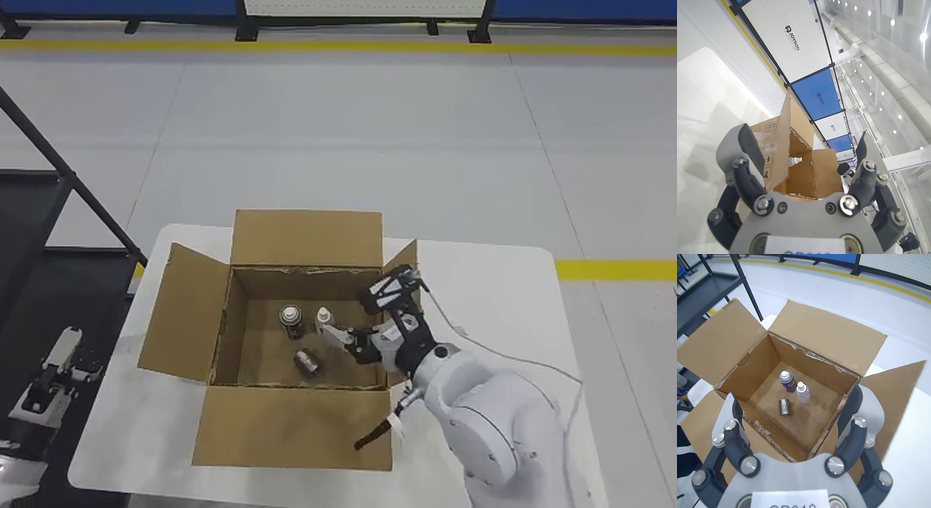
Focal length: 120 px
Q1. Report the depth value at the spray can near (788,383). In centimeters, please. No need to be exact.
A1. 35 cm

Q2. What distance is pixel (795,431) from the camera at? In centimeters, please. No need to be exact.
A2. 38 cm

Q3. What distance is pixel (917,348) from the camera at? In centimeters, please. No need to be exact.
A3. 112 cm

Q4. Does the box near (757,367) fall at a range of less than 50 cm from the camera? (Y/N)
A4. Y

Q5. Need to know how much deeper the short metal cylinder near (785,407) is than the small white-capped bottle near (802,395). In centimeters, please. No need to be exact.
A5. 6 cm

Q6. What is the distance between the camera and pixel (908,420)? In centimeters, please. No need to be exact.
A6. 36 cm

